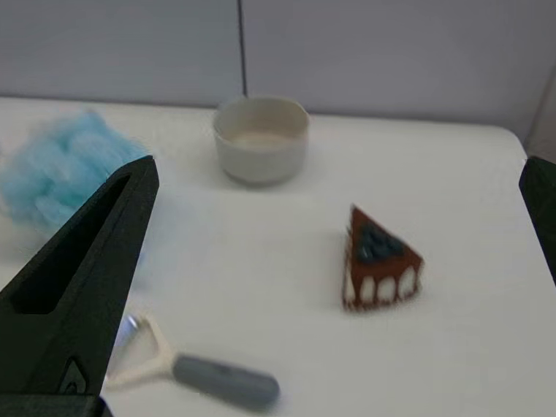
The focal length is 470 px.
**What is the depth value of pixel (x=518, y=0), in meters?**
0.530 meters

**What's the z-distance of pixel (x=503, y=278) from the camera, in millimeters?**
452 millimeters

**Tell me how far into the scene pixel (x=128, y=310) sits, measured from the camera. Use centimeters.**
43.4 centimeters

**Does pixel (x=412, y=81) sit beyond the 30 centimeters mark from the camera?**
yes

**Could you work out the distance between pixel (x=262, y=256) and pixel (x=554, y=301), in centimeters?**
28.0 centimeters

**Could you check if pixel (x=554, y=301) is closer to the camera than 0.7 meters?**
yes

